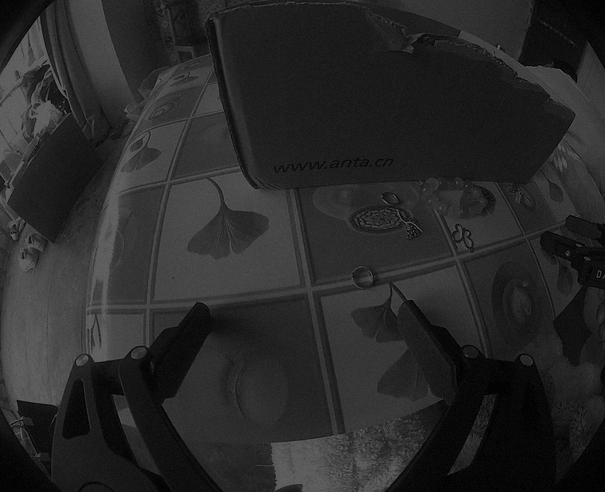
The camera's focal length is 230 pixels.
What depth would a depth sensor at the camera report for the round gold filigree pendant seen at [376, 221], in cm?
about 14.2cm
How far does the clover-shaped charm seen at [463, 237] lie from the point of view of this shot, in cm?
about 13.6cm
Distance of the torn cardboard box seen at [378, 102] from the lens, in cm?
about 9.8cm
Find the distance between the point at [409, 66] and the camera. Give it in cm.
about 7.7cm
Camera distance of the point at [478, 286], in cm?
about 11.8cm
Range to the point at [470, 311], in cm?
about 11.1cm
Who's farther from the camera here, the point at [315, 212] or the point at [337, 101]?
the point at [315, 212]
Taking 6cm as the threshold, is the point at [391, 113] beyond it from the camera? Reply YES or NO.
YES
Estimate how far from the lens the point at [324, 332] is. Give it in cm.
about 11.0cm
